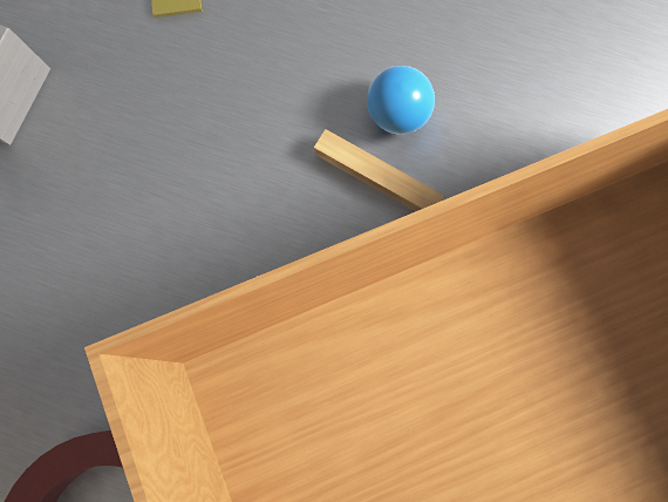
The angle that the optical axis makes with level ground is 79 deg.
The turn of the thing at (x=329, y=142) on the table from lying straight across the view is 31 deg.
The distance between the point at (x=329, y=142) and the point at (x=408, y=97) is 5 cm.
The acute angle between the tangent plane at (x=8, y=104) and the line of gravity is 0 deg.
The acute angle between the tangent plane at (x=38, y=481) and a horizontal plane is 0 deg.
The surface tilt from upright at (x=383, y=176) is 89 deg.
